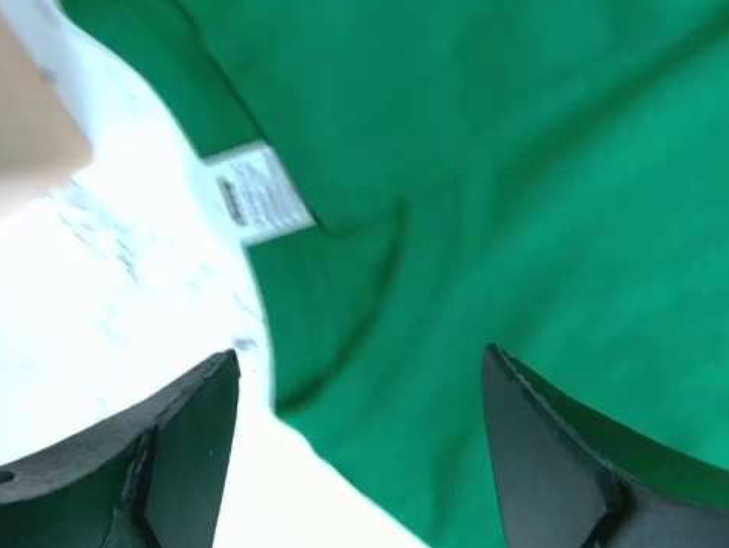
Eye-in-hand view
gripper lateral delta to the cloth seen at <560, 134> = 6.8 cm right.
the white care label seen at <264, 204> side relative to gripper (left/right) = Left.
axial distance tip to the white care label seen at <264, 204> = 8.0 cm.
